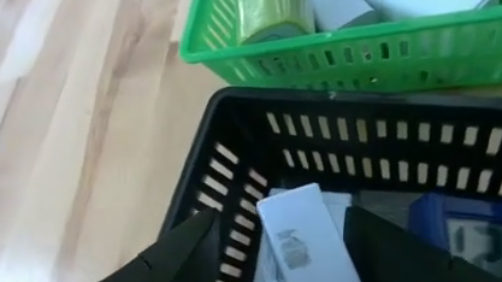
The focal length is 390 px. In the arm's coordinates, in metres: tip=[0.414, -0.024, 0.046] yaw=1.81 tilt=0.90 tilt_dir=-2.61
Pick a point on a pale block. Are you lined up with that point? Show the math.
Pale block: pixel (314, 272)
Going straight down, the gripper lands at: (292, 229)
Error right in the image ≈ 0.006 m
Error up in the image ≈ -0.013 m
Image right, in the arm's axes = (cos(yaw), sin(yaw)) = (cos(1.81), sin(1.81)) = (-0.237, 0.972)
Image up, in the arm's axes = (-sin(yaw), cos(yaw)) = (-0.972, -0.237)
Move = error right × image right + error up × image up = 0.006 × (-0.237, 0.972) + (-0.013) × (-0.972, -0.237) = (0.011, 0.009) m
Goal = tip + move = (0.414, -0.024) + (0.011, 0.009) = (0.425, -0.015) m
Length of the move = √(0.011² + 0.009²) = 0.014 m
Lined up (within 0.02 m)? 0.014 < 0.02, so yes
